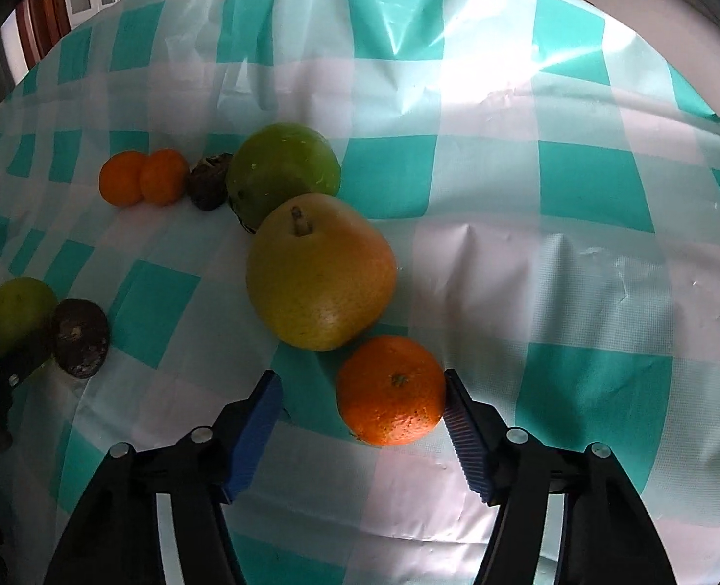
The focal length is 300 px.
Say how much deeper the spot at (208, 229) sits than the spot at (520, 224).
2.5 inches
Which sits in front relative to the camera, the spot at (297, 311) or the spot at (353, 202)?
the spot at (297, 311)
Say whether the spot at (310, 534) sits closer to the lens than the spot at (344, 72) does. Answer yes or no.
yes
